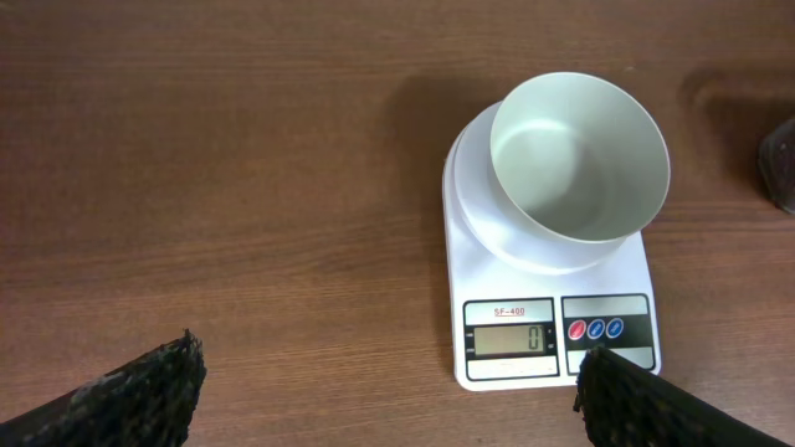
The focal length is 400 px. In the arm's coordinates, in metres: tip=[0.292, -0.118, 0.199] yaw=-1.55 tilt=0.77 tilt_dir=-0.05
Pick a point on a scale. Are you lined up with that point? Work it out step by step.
Scale: pixel (550, 299)
Spot straight below the gripper: (376, 358)
Offset right in the picture ≈ 0.127 m
Offset up in the picture ≈ 0.042 m
Picture right, in the arm's axes = (cos(yaw), sin(yaw)) = (cos(-1.55), sin(-1.55)) = (0.021, -1.000)
Picture up, in the arm's axes = (-sin(yaw), cos(yaw)) = (1.000, 0.021)
Move = offset right · picture right + offset up · picture up = 0.127 · (0.021, -1.000) + 0.042 · (1.000, 0.021) = (0.045, -0.126) m
New position = tip + move = (0.292, -0.118) + (0.045, -0.126) = (0.337, -0.244) m
Distance to move = √(0.045² + (-0.126)²) = 0.134 m
Lined up (within 0.02 m)? 0.134 ≥ 0.02, so no
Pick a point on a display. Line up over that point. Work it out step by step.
Display: pixel (517, 339)
Spot straight below the gripper: (376, 358)
Offset right in the picture ≈ 0.100 m
Offset up in the picture ≈ 0.014 m
Picture right, in the arm's axes = (cos(yaw), sin(yaw)) = (cos(-1.55), sin(-1.55)) = (0.021, -1.000)
Picture up, in the arm's axes = (-sin(yaw), cos(yaw)) = (1.000, 0.021)
Move = offset right · picture right + offset up · picture up = 0.100 · (0.021, -1.000) + 0.014 · (1.000, 0.021) = (0.016, -0.100) m
New position = tip + move = (0.292, -0.118) + (0.016, -0.100) = (0.308, -0.218) m
Distance to move = √(0.016² + (-0.100)²) = 0.101 m
Lined up already (within 0.02 m)? 0.101 ≥ 0.02, so no
